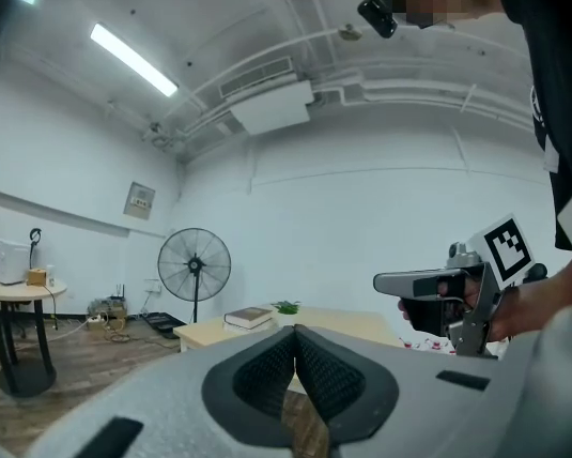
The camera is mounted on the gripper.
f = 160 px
Please tell me whether the spot at (405,140) or the spot at (202,138) is farther from the camera. The spot at (202,138)
what is distance of the spot at (267,101) to the camera
In feet, please. Around 5.2 feet
Camera-to-point near (248,318) range? In feet, please. Around 2.2 feet
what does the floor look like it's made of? It looks like brown wood or wood-effect planks.
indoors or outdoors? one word Indoors
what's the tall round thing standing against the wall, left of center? a pedestal fan
